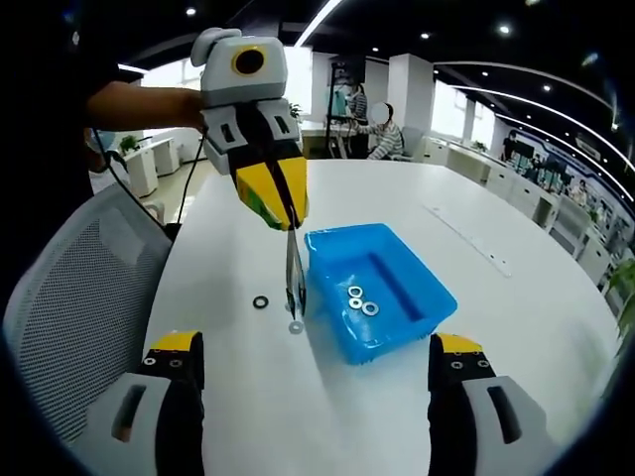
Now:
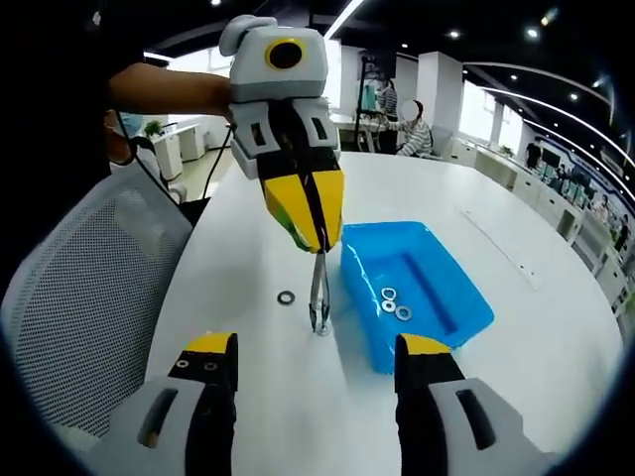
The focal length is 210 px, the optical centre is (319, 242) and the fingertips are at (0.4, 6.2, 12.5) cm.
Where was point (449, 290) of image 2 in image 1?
[414, 284]
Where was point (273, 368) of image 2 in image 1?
[252, 367]
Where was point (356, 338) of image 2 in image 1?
[328, 334]
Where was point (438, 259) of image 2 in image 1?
[402, 257]
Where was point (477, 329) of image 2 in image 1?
[441, 318]
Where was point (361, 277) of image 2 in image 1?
[329, 278]
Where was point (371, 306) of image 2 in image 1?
[338, 305]
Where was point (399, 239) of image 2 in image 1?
[365, 241]
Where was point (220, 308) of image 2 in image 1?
[201, 316]
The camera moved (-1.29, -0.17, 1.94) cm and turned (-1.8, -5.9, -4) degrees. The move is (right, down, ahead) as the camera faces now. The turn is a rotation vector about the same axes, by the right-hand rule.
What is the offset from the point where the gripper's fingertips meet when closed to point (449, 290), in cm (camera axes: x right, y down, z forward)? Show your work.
In image 1: (414, 284)
Lens distortion: too large to triangulate
Estimated depth ≈ 20.2 cm
Right of the camera ≈ 14.9 cm
Down from the camera ≈ 5.4 cm
Offset = (right, down, depth) - fingertips = (14.9, 5.4, 20.2) - (0.4, 6.2, 12.5) = (14.5, -0.8, 7.7) cm
Between the fingers? no
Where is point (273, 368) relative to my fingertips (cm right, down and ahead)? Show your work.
In image 1: (252, 367)
Lens distortion: too large to triangulate
Estimated depth ≈ 15.8 cm
Right of the camera ≈ -4.0 cm
Down from the camera ≈ 11.1 cm
Offset = (right, down, depth) - fingertips = (-4.0, 11.1, 15.8) - (0.4, 6.2, 12.5) = (-4.4, 4.9, 3.3) cm
Between the fingers? no
